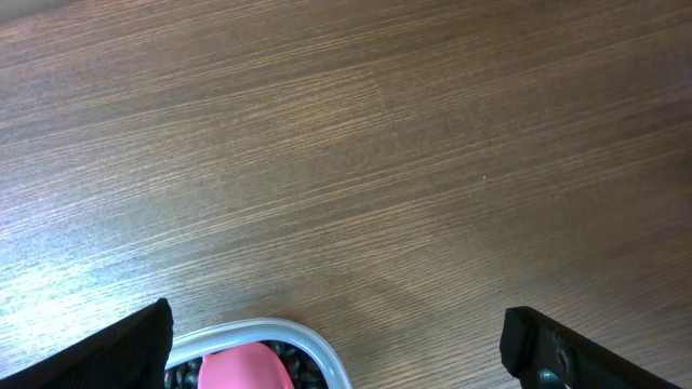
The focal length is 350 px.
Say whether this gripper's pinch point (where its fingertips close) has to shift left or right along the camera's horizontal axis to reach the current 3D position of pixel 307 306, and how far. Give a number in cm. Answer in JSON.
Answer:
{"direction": "left", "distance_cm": 2.5}

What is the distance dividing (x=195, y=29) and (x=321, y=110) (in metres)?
0.129

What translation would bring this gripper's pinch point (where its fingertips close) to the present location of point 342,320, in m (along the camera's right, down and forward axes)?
(0.000, 0.058, 0.162)

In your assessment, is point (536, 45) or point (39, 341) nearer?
point (39, 341)

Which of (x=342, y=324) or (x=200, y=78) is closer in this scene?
(x=342, y=324)

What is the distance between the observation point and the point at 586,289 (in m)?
0.261

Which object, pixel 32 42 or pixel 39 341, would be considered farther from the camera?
pixel 32 42

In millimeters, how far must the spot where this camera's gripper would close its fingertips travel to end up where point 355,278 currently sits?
170

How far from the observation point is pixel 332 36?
29.2 cm

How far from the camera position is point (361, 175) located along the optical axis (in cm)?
27.4

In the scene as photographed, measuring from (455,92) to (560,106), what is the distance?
86 mm

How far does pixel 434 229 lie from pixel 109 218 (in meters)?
0.250

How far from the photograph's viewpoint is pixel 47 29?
0.963 feet

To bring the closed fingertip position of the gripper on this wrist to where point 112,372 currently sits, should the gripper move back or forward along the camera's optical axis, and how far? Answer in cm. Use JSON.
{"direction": "back", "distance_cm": 2.4}

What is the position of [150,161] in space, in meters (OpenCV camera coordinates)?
(-0.151, -0.026, 0.275)

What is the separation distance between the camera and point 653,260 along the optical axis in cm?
26.4

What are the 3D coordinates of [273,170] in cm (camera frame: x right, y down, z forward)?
(-5.4, -1.8, 27.4)

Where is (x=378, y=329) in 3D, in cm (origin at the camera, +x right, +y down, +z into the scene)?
(2.7, 9.9, 25.6)

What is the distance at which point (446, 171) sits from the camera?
0.274 metres

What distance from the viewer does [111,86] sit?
0.936 feet

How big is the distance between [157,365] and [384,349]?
0.645 feet

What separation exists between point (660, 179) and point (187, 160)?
1.224 ft

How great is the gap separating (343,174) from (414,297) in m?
0.107

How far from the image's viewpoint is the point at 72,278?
262 millimetres

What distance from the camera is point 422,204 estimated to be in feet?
0.886
